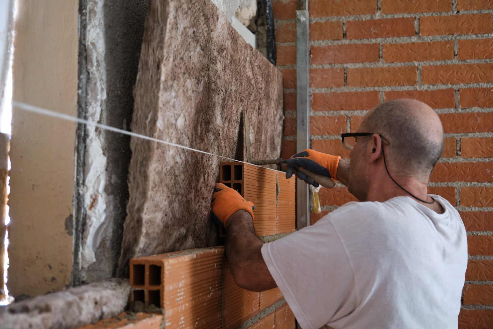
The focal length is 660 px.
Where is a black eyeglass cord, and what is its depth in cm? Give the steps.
Pixel: (399, 185)
Endpoints: (381, 147), (428, 203)
Apparent span = sqrt((428 - 381)**2 + (203 - 147)**2) = 73 px
Physical span ~ 16.0 cm
Distance = focal length * physical span / apparent span = 660 * 16.0 / 73 = 144.7 cm
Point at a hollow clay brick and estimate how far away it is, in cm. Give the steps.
Pixel: (418, 51)
Endpoints: (383, 53), (453, 50)
Apparent span = sqrt((453 - 383)**2 + (53 - 50)**2) = 70 px
Physical span ~ 21.5 cm
Distance = focal length * physical span / apparent span = 660 * 21.5 / 70 = 202.7 cm
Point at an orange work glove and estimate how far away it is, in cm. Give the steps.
Pixel: (313, 165)
Endpoints: (287, 166), (338, 165)
Apparent span = sqrt((338 - 287)**2 + (166 - 165)**2) = 51 px
Physical span ~ 13.6 cm
Distance = focal length * physical span / apparent span = 660 * 13.6 / 51 = 176.0 cm
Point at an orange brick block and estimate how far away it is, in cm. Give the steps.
Pixel: (262, 196)
Endpoints: (230, 162), (294, 228)
Apparent span = sqrt((294 - 230)**2 + (228 - 162)**2) = 92 px
Physical span ~ 23.7 cm
Distance = focal length * physical span / apparent span = 660 * 23.7 / 92 = 170.0 cm
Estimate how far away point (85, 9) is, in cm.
126.9
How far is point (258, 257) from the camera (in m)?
1.370
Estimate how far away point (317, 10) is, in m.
2.078
